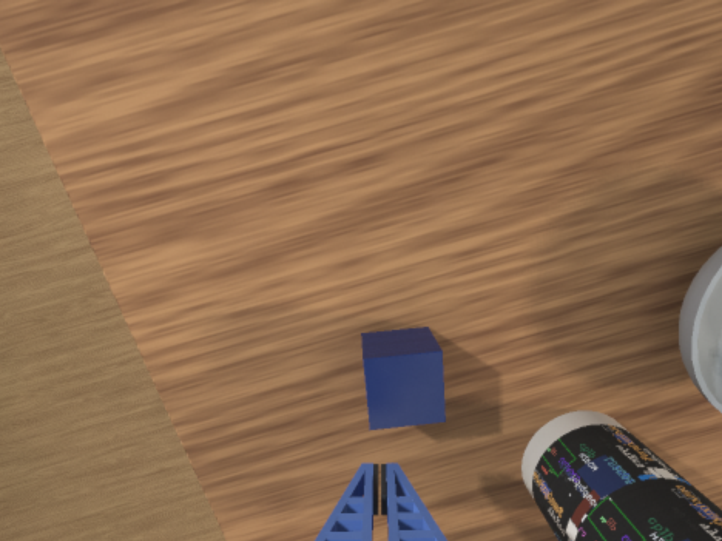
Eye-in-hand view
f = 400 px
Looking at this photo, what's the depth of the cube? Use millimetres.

186

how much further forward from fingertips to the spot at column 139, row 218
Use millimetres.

54

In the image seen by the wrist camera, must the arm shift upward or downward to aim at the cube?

up

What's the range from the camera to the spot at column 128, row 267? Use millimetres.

201

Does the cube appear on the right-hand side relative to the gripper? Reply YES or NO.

YES

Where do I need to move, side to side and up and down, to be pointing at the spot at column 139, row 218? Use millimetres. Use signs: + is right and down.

-116, -102

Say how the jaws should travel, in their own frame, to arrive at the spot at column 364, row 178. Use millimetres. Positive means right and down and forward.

-7, -121, 61

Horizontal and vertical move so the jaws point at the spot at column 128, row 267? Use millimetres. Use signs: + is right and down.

-125, -78

